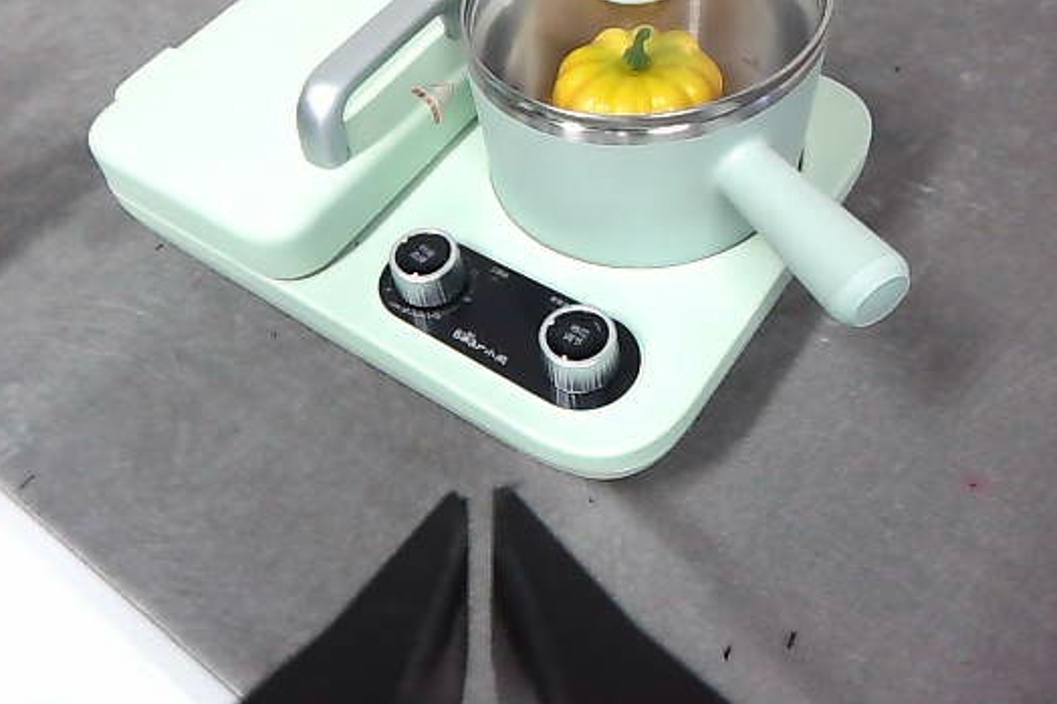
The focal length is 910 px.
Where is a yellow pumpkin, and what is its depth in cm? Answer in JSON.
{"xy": [642, 69], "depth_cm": 42.2}
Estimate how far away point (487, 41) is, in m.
0.406
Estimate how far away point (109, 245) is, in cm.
55.4
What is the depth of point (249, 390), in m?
0.475
